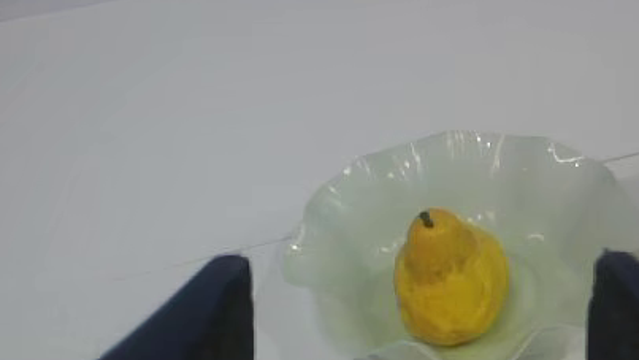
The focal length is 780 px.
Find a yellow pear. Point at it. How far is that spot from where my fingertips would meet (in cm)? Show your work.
Where the fingertips would meet: pixel (420, 308), depth: about 12.0 cm
Yellow pear: pixel (452, 276), depth: about 43.4 cm
Forward = object depth - fingertip depth = 43.4 - 12.0 = 31.4 cm
Right of the fingertips: about 2.4 cm
Down from the fingertips: about 6.5 cm
Distance = sqrt(forward^2 + right^2 + down^2) = sqrt(31.4^2 + 2.4^2 + 6.5^2) = 32.2 cm
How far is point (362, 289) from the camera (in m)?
0.505
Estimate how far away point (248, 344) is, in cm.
11.6
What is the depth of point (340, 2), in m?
0.968
